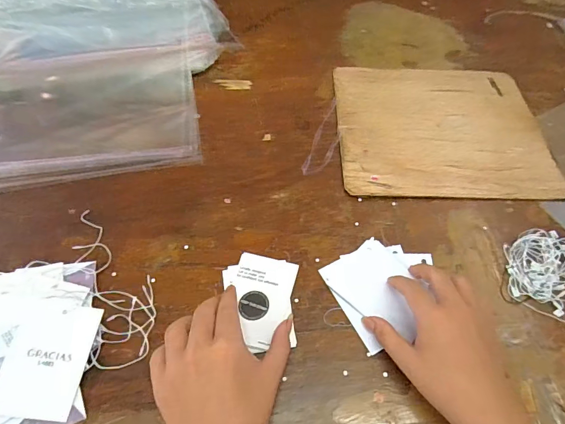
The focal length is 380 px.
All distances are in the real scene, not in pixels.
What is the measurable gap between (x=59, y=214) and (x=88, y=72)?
0.734 feet

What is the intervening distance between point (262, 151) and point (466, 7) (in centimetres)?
53.4

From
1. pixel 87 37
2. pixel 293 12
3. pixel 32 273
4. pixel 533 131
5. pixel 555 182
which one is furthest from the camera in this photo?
pixel 293 12

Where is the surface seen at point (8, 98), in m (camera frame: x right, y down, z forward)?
(-0.358, -0.150, 0.542)

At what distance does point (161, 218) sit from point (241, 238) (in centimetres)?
9.7

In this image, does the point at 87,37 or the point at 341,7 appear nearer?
the point at 87,37

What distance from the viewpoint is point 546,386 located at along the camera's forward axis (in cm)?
33.9

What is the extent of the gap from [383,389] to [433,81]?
0.451m

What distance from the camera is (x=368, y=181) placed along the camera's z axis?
0.467m

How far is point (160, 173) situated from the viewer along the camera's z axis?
1.605 feet

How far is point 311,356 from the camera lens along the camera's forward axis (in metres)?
0.364

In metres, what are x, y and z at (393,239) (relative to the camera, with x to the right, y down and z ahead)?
(0.128, 0.031, 0.428)

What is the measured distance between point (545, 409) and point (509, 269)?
0.136m

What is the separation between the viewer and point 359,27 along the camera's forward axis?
66.0 cm

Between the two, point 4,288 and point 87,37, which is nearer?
point 4,288

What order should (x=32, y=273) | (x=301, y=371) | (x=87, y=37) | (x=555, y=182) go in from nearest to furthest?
(x=301, y=371) → (x=32, y=273) → (x=555, y=182) → (x=87, y=37)

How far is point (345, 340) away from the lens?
37.0 cm

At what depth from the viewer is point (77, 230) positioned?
450mm

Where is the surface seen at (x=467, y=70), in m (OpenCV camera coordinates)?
(0.295, -0.225, 0.583)

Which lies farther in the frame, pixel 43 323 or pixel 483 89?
pixel 483 89

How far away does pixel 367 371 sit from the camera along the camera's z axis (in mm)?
353

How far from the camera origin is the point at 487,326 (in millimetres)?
330

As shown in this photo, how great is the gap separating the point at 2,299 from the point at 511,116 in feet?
2.110
